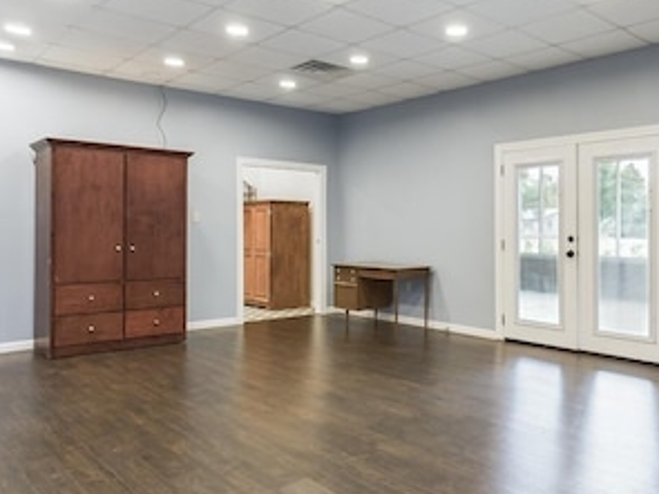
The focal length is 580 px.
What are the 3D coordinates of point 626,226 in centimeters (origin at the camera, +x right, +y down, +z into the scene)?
(287, -19, 517)

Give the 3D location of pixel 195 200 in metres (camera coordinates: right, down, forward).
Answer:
(-1.54, -0.58, 7.45)

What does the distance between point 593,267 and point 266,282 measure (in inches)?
191

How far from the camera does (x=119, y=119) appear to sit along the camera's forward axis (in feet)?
22.9

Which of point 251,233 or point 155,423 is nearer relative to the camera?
point 155,423

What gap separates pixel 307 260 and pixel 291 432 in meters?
5.32

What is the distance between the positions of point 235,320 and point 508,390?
4211 mm

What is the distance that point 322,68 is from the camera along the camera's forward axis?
6.11 meters

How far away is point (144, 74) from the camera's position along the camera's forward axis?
22.1ft

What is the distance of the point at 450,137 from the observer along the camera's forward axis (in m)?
6.94

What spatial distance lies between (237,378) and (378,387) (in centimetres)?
121

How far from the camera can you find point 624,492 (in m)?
2.60

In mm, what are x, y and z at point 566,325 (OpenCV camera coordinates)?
(2483, 807, 5696)

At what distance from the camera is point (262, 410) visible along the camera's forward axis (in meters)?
4.15

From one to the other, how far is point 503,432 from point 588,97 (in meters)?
3.66

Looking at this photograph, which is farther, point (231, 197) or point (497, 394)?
point (231, 197)

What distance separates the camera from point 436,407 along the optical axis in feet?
13.2

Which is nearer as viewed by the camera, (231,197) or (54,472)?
(54,472)

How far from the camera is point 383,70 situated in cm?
610

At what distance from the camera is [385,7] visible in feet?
14.3

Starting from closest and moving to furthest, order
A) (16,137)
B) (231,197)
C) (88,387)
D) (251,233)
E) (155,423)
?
(155,423) < (88,387) < (16,137) < (231,197) < (251,233)

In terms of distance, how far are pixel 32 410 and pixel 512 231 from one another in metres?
4.63

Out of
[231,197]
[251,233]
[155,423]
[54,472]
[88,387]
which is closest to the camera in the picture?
[54,472]
